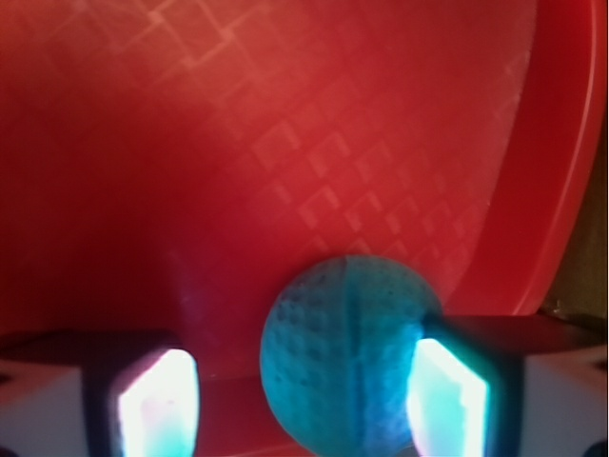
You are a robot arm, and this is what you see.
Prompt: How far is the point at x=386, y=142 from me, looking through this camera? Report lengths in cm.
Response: 8.0 cm

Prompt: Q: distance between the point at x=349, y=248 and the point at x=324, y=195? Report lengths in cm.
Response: 1.7 cm

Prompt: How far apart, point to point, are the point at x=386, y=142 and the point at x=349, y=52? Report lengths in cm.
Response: 2.3 cm

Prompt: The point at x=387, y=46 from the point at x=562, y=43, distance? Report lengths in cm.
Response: 5.7 cm

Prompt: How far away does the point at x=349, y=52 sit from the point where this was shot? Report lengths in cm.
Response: 7.1 cm

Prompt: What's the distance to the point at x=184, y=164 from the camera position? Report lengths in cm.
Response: 6.7 cm

